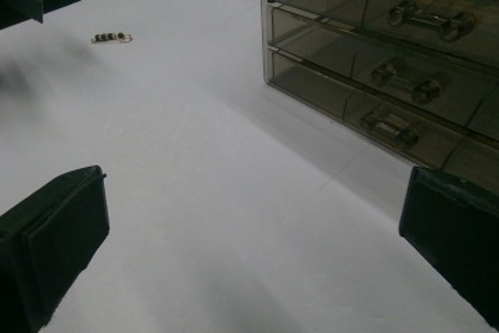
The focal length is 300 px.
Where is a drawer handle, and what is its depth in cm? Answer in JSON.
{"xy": [380, 122], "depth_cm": 19.2}
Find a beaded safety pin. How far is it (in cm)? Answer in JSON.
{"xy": [104, 38], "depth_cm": 37.1}
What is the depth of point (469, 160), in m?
0.16
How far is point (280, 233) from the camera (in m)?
0.17
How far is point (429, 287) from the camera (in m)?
0.14
